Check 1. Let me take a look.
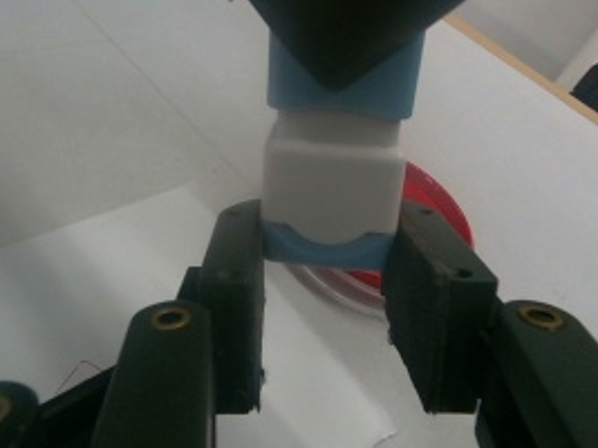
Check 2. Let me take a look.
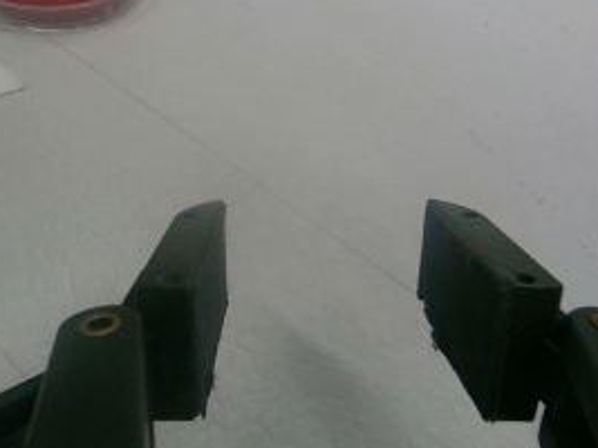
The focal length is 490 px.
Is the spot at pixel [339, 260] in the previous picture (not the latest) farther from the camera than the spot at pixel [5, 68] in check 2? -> no
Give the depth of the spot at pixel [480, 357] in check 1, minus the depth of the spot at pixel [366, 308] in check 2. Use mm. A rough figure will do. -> -73
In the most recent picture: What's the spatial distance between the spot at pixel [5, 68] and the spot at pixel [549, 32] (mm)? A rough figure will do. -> 273
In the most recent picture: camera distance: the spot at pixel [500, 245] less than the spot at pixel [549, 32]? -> yes
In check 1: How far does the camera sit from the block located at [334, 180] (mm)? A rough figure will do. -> 88
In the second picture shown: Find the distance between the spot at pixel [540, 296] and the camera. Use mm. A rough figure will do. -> 70
